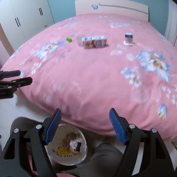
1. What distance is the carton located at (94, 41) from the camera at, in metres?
About 0.356 metres from the camera.
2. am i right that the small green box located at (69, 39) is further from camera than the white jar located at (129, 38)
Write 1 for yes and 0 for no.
1
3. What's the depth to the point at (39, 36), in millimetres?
It's 709 millimetres away.
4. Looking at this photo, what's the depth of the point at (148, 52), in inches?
Around 12.8 inches.
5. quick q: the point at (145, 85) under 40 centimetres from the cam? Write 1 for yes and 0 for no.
1
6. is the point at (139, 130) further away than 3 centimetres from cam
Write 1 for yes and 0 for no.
1
